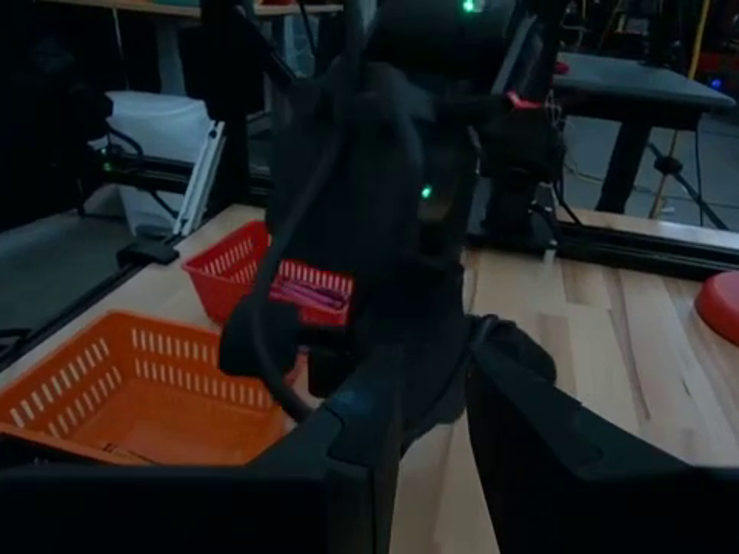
range to the surface at [364, 527] (meters) ... 0.064
range to the surface at [682, 288] (meters) ... 0.550
range to the surface at [578, 440] (meters) ... 0.063
range to the surface at [253, 273] (meters) ... 0.499
